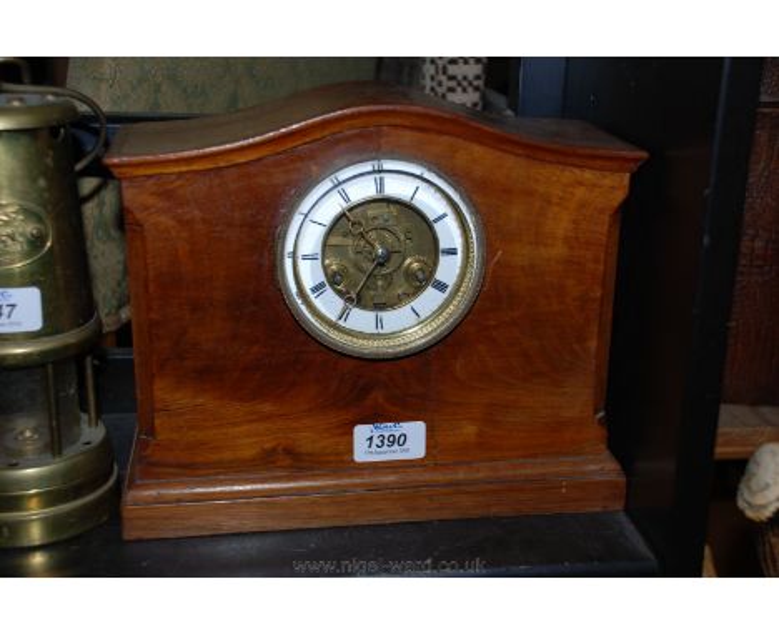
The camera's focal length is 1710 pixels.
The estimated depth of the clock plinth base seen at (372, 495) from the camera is 929 mm.
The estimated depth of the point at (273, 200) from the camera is 880 mm.
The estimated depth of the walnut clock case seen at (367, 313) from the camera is 902 mm.
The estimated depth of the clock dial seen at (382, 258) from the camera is 890 mm.
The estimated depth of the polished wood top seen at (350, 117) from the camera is 867 mm.
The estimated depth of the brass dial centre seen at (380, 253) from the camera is 889 mm.
